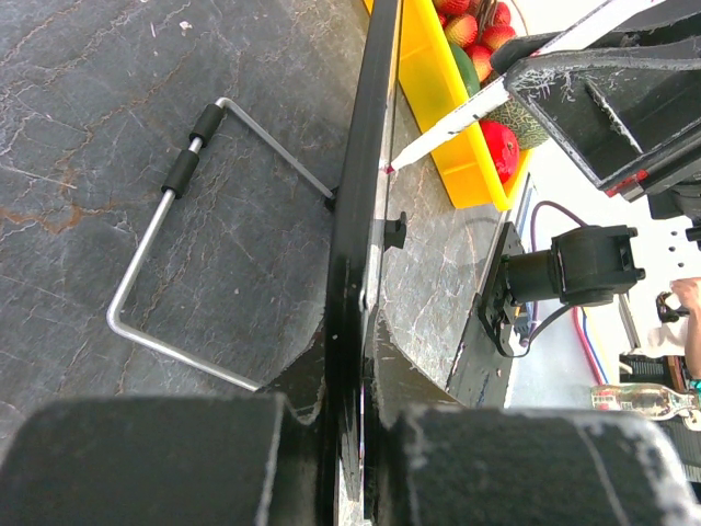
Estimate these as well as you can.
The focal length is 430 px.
**Question:** Estimate depth: the spot at (x=240, y=58). I need it in cm.
**Answer:** 27.5 cm

**Question:** Could you tell me how far apart the spot at (x=240, y=58) and the spot at (x=176, y=39) really are in cm?
**Answer:** 4.4 cm

**Question:** If I'm looking through this camera, how far away is the spot at (x=186, y=61) in cm?
**Answer:** 24.2 cm

**Question:** What's the distance to the spot at (x=50, y=126) from the camera position in cm?
**Answer:** 18.2 cm

**Question:** Relative to the camera, is the spot at (x=21, y=344) farther off than the spot at (x=673, y=36)? Answer yes or no.
**Answer:** No

**Question:** What distance is there between the spot at (x=186, y=61) and the spot at (x=93, y=367) in cm?
**Answer:** 17.1 cm

**Question:** In this picture, how far from the camera is the spot at (x=176, y=39) in cm?
**Answer:** 23.9 cm

**Question:** Estimate the camera's range to the spot at (x=93, y=367). I need it in cm.
**Answer:** 17.9 cm

